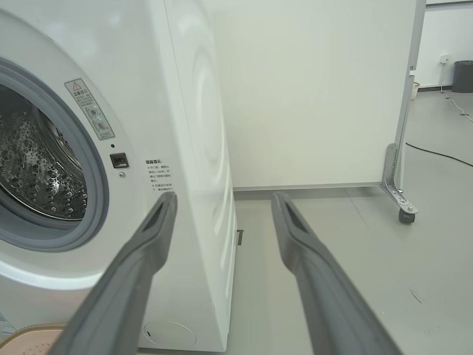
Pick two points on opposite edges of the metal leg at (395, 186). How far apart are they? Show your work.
Physical size ≈ 26.9 cm
Endpoints: (386, 155), (406, 223)
Apparent size = √((406 - 386)² + (223 - 155)²) = 71 px
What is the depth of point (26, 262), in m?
0.483
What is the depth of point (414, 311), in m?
0.561
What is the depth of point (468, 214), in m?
0.815
